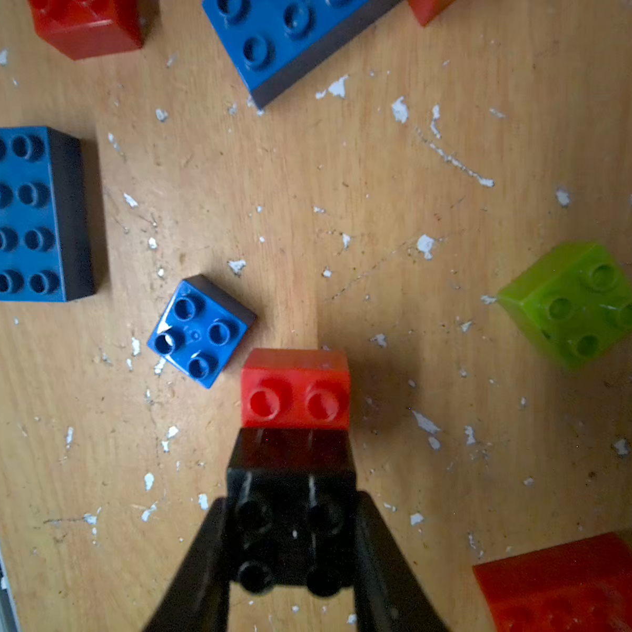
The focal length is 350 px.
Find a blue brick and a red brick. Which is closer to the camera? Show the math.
Blue brick: pixel (200, 332), depth: about 13.9 cm
Red brick: pixel (293, 392), depth: about 9.9 cm
Compare the depths: 9.9 < 13.9
Closer to the camera: red brick
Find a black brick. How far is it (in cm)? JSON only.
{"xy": [290, 465], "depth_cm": 8.5}
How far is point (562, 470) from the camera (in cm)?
15.4
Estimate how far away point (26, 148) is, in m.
0.134
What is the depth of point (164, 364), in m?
0.165
